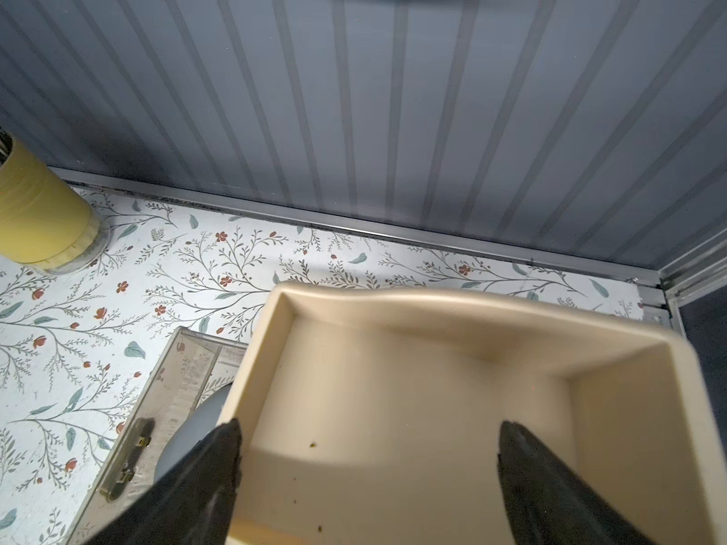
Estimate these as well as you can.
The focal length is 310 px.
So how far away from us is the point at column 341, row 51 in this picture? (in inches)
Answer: It's about 11.7 in away.
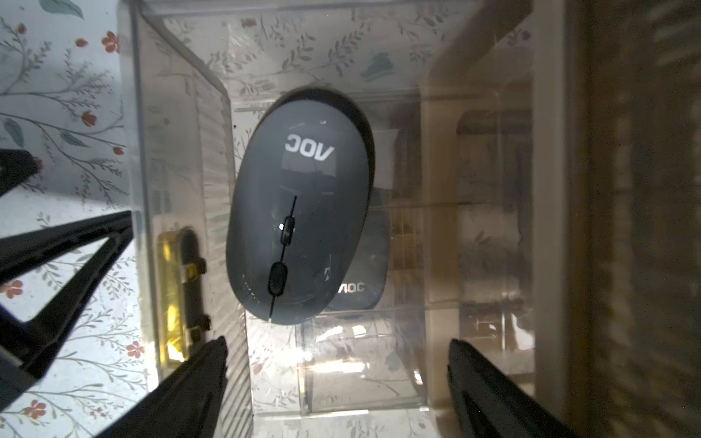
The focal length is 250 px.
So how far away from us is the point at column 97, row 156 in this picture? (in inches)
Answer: It's about 7.8 in away.
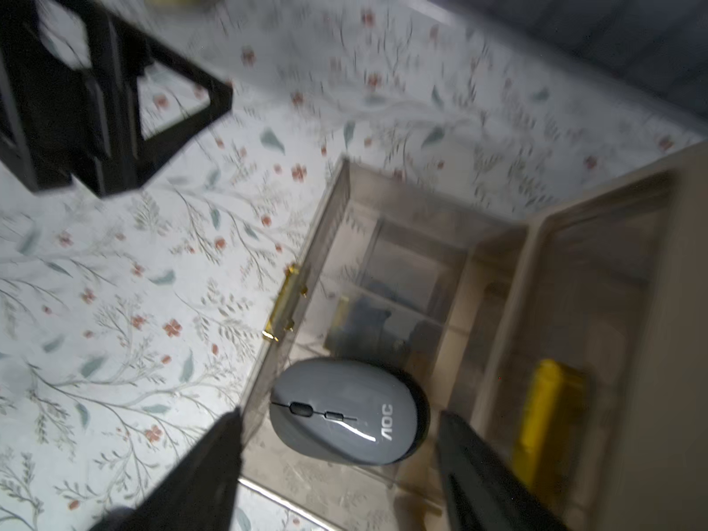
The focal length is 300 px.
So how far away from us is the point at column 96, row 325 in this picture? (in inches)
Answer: It's about 11.4 in away.
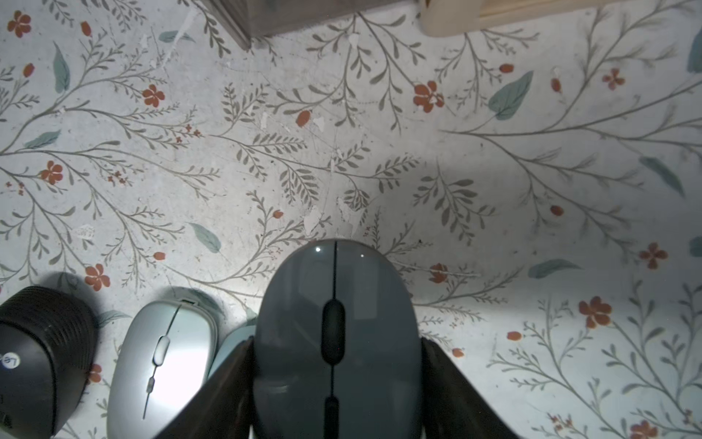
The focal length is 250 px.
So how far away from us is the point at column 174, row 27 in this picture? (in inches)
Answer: It's about 6.3 in away.
